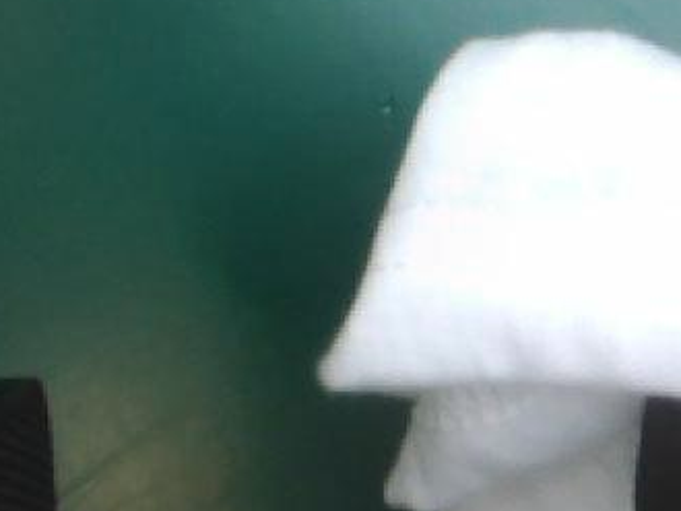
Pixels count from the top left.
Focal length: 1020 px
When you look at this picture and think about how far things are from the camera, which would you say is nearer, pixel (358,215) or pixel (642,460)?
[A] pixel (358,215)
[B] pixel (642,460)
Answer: B
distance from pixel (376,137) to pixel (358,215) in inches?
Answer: 0.5 in
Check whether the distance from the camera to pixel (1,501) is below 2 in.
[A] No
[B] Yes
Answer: A
